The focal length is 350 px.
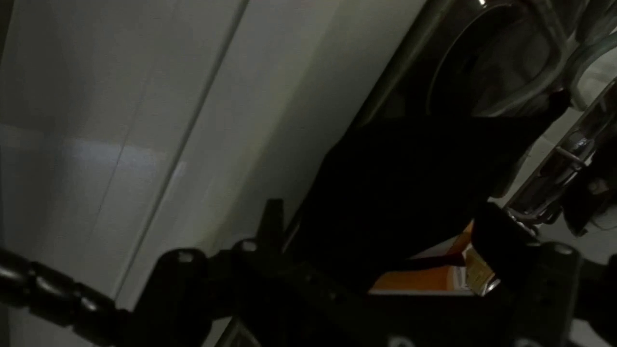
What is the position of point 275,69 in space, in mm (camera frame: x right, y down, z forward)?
(-13, -41, 138)

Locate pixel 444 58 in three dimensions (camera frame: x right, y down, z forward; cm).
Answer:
(7.2, -6.3, 19.0)

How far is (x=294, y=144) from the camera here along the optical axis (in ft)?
0.55

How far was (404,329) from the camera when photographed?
0.238 feet

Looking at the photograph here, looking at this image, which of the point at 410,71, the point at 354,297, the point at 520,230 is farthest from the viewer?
the point at 410,71

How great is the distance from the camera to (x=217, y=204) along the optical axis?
162 mm

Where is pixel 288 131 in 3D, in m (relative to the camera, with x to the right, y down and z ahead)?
(-0.010, -0.019, 0.159)

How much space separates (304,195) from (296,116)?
56 mm

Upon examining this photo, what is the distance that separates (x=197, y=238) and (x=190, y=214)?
0.52 inches

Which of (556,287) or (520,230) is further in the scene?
(520,230)

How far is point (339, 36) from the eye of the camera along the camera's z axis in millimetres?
145

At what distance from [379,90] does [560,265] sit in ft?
0.38

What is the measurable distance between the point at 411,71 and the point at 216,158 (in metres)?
0.11

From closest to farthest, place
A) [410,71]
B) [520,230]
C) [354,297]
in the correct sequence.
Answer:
[354,297] → [520,230] → [410,71]

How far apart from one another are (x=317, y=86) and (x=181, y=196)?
0.08 metres

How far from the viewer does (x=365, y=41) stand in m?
0.16

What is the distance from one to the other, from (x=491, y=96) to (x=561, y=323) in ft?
0.56

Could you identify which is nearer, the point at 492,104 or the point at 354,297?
the point at 354,297

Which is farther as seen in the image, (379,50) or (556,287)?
(379,50)

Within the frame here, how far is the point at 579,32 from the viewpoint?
0.669 feet

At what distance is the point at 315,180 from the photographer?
193 mm

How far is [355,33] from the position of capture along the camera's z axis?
0.15 metres

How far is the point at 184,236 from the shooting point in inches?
6.75
